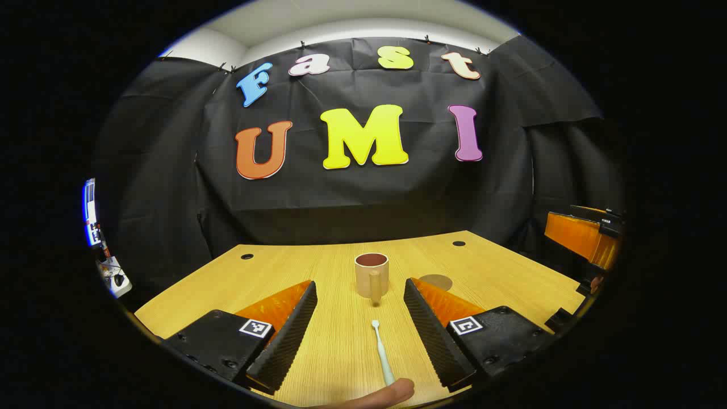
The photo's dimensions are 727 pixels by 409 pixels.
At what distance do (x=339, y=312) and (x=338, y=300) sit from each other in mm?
42

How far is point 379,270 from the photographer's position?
1.061ft

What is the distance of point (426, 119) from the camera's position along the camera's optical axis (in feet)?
2.17

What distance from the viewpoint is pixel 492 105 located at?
0.61m

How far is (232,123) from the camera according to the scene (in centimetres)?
63.6

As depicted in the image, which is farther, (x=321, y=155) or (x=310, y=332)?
(x=321, y=155)

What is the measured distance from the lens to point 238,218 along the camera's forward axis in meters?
0.67

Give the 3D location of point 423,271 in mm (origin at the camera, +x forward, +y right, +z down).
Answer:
(433, 164, 187)

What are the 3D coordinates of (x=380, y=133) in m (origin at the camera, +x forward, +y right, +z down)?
(0.667, 0.074, -0.340)

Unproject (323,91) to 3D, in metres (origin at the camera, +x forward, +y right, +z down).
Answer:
(0.650, -0.173, -0.603)

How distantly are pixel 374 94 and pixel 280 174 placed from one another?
0.56 metres

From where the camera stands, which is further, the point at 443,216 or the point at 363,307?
the point at 443,216

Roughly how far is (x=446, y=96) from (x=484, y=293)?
892 millimetres

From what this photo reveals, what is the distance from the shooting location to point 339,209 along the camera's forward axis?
68.9cm

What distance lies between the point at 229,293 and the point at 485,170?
3.517 ft

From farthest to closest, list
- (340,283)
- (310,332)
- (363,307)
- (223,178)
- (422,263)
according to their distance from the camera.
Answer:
(223,178)
(422,263)
(340,283)
(363,307)
(310,332)

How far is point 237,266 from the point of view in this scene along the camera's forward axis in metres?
0.45

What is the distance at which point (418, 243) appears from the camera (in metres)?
0.63

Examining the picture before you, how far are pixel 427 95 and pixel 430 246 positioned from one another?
755 mm

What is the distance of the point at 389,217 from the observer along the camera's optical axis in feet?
2.32

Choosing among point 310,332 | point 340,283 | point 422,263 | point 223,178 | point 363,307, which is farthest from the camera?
point 223,178

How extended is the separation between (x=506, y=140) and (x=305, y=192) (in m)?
0.99
